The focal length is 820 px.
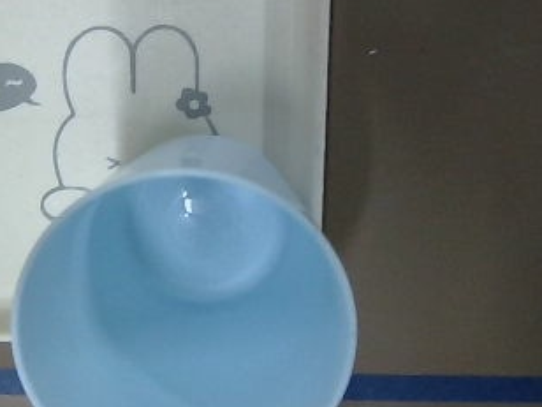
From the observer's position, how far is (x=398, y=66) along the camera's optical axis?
25.2cm

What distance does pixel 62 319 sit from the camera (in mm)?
204

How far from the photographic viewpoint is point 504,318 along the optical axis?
27.8 centimetres

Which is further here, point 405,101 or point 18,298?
point 405,101

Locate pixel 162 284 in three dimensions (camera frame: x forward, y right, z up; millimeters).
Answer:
(263, -35, -26)

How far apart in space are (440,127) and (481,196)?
27mm

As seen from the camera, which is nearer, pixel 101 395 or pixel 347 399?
pixel 101 395

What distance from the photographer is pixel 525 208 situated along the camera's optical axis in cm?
26.6

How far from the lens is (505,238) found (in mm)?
269

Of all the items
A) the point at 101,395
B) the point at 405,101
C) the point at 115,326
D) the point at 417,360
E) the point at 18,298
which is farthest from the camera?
the point at 417,360

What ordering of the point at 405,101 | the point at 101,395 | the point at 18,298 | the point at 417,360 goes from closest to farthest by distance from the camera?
the point at 18,298, the point at 101,395, the point at 405,101, the point at 417,360

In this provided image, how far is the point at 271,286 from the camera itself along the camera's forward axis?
0.839 feet

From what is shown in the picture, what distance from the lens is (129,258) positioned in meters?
0.253

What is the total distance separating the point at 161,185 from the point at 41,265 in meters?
0.076

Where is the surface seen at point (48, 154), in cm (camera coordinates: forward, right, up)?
(25.6, -7.0, 1.6)

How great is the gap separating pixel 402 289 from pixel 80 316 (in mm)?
111

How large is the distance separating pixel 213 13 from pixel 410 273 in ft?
0.349

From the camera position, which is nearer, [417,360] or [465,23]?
[465,23]

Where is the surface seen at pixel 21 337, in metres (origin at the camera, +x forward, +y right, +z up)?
(0.183, -0.056, -0.030)

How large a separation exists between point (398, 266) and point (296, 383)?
7.9 centimetres

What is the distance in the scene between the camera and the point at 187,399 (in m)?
0.217

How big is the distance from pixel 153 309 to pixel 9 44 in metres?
0.092

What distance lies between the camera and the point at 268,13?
24.4 centimetres
